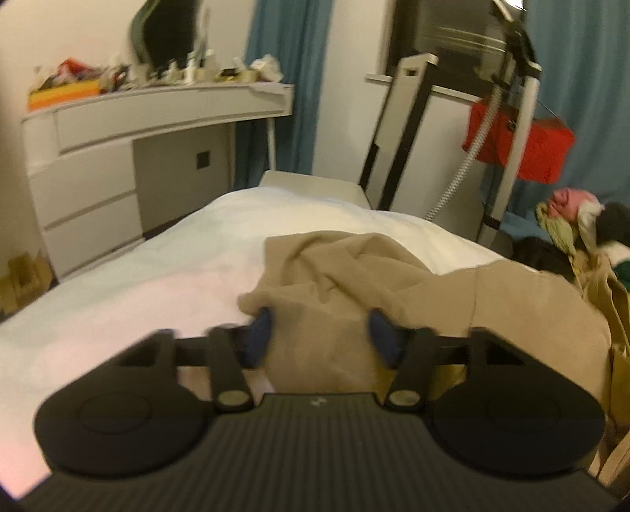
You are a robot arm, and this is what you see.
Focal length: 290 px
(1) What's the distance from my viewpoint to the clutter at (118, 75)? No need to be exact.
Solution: Roughly 72 centimeters.
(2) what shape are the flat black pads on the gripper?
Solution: they're round, like discs.
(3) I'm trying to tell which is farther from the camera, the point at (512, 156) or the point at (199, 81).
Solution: The point at (199, 81) is the more distant one.
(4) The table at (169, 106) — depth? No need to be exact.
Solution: Its depth is about 82 centimeters.
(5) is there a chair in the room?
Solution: yes, behind the bed
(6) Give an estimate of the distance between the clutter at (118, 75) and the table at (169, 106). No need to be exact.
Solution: 27 centimeters
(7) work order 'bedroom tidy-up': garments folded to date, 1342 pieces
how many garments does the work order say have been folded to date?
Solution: it says 1342 pieces have been folded.
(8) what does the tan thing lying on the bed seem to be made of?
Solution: it looks like soft woven fabric.
